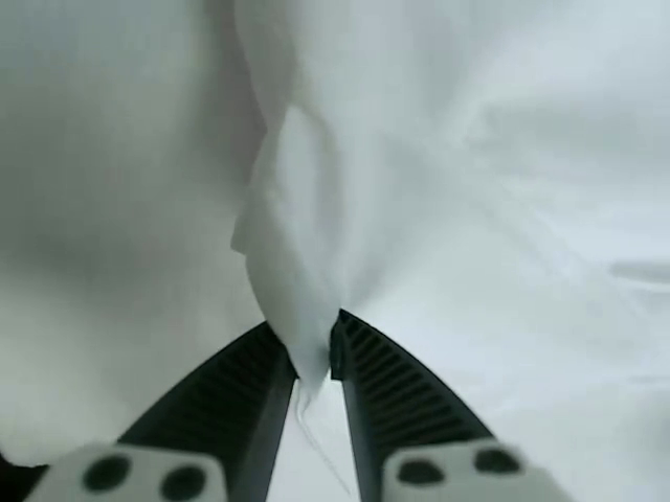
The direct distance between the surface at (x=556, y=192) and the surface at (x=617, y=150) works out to 2 centimeters.
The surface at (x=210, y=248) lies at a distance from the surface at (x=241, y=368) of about 4 centimeters.
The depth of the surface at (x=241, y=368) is 10 centimeters.
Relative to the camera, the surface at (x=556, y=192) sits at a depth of 14 centimeters.
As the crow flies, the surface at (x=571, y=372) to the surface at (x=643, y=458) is 5 centimeters.
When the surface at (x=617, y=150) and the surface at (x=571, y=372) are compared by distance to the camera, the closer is the surface at (x=617, y=150).
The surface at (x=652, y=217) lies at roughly 14 centimeters from the camera.
